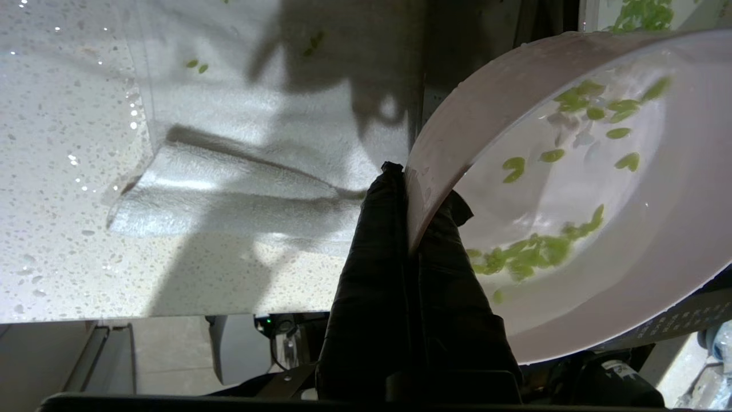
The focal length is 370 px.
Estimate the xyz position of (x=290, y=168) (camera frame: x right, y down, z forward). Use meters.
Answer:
(-0.061, -0.038, 0.314)

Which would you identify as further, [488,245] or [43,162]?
[43,162]

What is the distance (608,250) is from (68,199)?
0.341 m

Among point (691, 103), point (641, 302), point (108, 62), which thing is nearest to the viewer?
point (691, 103)

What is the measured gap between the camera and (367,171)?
0.338 m

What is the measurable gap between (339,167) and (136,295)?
0.671 feet

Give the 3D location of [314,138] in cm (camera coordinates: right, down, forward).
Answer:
(-4.1, -6.3, 31.1)

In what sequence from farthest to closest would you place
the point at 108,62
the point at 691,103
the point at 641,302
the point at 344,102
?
the point at 344,102, the point at 108,62, the point at 641,302, the point at 691,103

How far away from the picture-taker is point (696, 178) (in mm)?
135

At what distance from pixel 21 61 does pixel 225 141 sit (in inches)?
4.94

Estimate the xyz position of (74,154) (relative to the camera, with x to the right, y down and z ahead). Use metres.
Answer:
(-0.204, -0.042, 0.265)

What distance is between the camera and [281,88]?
0.288m

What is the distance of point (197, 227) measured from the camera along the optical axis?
28.7 centimetres

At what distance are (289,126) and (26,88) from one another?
16.7 cm

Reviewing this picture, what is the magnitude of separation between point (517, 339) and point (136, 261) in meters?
0.292

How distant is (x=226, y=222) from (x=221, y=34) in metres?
0.135

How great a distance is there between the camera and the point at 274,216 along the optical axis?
29.8cm

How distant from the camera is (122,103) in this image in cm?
26.1

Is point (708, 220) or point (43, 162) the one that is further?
point (43, 162)

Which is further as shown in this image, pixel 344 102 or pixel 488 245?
pixel 344 102

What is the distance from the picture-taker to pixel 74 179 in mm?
271

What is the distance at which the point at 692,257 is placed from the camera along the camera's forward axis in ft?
0.457

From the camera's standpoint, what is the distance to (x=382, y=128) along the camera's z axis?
1.068 ft
